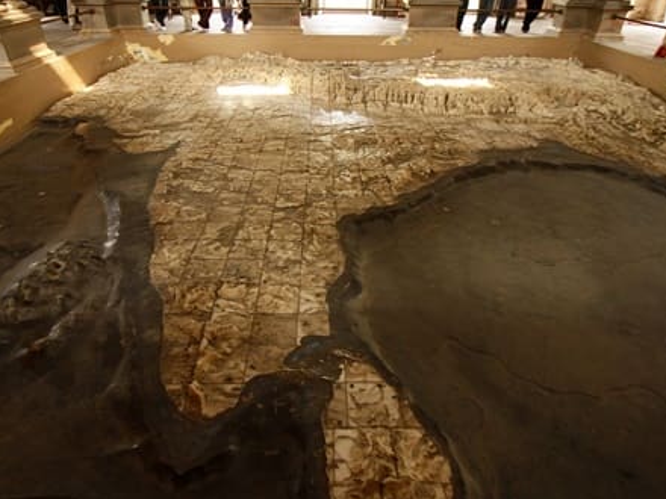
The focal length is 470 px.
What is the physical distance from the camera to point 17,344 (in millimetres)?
2904

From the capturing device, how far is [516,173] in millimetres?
5221

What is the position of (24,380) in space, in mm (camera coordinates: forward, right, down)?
(2689, -1796, 758)

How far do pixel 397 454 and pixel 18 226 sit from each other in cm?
375

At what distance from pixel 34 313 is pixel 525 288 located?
3.52m

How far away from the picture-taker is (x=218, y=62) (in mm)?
8565

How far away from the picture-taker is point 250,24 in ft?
31.7

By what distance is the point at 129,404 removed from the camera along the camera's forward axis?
258 cm

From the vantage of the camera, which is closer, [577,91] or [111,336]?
[111,336]

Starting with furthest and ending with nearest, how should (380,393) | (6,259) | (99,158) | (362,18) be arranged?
1. (362,18)
2. (99,158)
3. (6,259)
4. (380,393)

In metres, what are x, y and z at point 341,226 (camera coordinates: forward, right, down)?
(4.10, 0.07, -0.21)

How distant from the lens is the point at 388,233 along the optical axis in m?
4.16

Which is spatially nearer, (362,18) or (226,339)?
(226,339)

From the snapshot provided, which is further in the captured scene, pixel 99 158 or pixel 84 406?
pixel 99 158

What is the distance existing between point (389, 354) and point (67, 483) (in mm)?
1844

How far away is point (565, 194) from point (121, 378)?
4.39 metres

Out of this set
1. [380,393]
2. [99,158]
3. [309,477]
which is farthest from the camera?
[99,158]

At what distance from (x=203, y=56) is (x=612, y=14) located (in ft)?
25.6

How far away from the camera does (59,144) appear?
559cm

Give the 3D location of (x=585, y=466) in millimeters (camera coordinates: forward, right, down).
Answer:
(2477, 1262, 1087)

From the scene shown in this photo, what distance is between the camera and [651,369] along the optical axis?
3.03 meters

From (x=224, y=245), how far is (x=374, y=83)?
4797 mm

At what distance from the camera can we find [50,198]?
448cm
